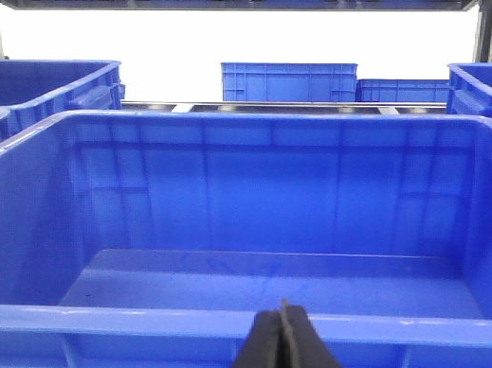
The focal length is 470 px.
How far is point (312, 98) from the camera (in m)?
1.506
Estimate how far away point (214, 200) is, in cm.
50.3
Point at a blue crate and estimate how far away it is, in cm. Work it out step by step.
Position in the image: (300, 82)
Edge pixels: (223, 81), (355, 83)
Apparent span = √((355 − 223)² + (83 − 81)²) = 132 px
Physical span ≈ 42.3 cm
Distance from the camera = focal length × physical span / apparent span = 470 × 42.3 / 132 = 150.6 cm
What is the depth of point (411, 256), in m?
0.526
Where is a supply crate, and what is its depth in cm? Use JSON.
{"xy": [476, 94], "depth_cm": 62.5}
